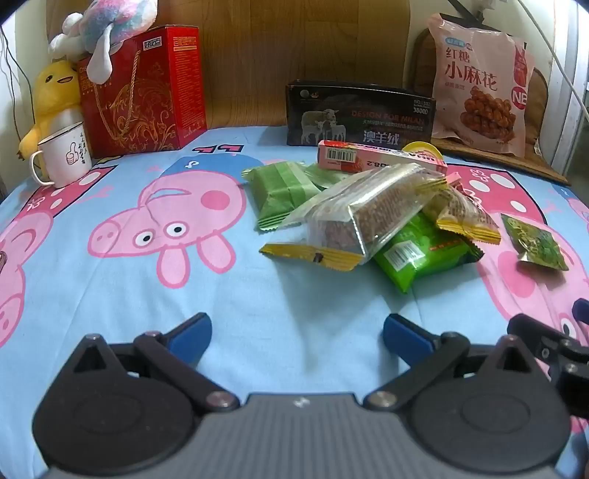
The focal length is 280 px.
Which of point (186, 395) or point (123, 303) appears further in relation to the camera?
point (123, 303)

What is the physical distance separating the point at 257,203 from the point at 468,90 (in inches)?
15.50

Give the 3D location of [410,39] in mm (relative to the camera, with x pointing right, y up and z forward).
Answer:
(192, 375, 344)

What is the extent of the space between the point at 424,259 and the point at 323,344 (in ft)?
0.261

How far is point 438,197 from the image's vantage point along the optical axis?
160 millimetres

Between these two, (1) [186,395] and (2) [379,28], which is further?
(2) [379,28]

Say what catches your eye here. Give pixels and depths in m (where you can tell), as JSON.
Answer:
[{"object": "tall red gift box", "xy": [144, 88], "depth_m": 0.294}, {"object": "yellow plush duck", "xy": [51, 99]}, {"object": "bright green foil packet", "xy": [423, 254], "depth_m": 0.158}, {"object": "pastel plush toy", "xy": [110, 33]}, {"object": "white enamel mug", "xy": [62, 155]}, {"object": "barcode", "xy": [340, 154], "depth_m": 0.227}]

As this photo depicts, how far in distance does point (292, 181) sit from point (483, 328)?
0.182m

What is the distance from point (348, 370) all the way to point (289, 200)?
13.4 cm

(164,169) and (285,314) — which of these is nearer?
(285,314)

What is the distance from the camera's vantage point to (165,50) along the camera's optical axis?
260 millimetres

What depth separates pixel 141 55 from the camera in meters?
0.259

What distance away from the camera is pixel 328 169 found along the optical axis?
0.236m

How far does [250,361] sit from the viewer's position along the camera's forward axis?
0.133 m

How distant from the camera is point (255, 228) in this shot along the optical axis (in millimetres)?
210

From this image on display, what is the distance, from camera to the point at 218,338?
0.141 metres

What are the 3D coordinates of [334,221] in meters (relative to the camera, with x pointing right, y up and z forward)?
(0.017, 0.016, 0.136)

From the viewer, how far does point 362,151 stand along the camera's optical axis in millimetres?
219
